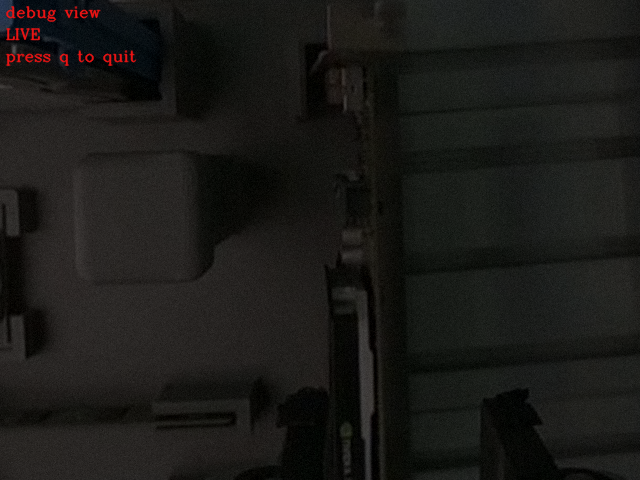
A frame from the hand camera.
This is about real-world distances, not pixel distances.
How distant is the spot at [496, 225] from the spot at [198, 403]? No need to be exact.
0.13 m
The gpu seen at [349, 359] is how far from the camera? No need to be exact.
0.25 m
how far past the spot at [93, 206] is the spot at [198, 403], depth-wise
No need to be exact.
0.12 m
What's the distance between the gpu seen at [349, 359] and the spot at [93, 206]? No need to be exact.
0.10 m
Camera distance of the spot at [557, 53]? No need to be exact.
0.32 m
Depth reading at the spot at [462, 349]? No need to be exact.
0.33 m
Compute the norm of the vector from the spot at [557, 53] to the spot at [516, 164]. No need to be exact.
0.05 m
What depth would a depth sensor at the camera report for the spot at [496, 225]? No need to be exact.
0.33 m
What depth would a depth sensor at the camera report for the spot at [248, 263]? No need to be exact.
0.33 m
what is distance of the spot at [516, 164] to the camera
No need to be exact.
0.32 m
